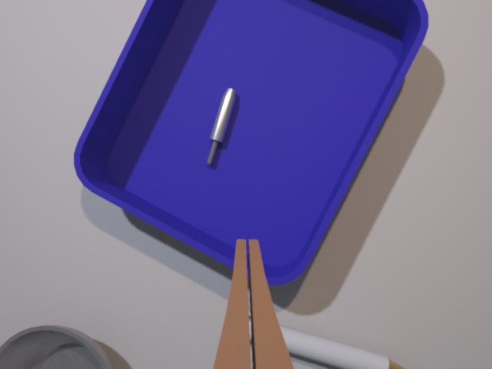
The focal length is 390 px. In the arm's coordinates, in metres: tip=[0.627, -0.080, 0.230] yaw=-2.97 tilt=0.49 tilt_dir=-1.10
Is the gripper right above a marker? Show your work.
Marker: pixel (332, 351)
Spot straight below the gripper: (275, 216)
Error right in the image ≈ 0.040 m
Error up in the image ≈ -0.090 m
Image right, in the arm's axes = (cos(yaw), sin(yaw)) = (cos(-2.97), sin(-2.97)) = (-0.985, -0.171)
Image up, in the arm's axes = (-sin(yaw), cos(yaw)) = (0.171, -0.985)
Move = error right × image right + error up × image up = 0.040 × (-0.985, -0.171) + (-0.090) × (0.171, -0.985) = (-0.055, 0.082) m
Target = tip + move = (0.627, -0.080) + (-0.055, 0.082) = (0.572, 0.002) m
Distance to move = √((-0.055)² + 0.082²) = 0.099 m
Lined up (within 0.02 m)? 0.099 ≥ 0.02, so no
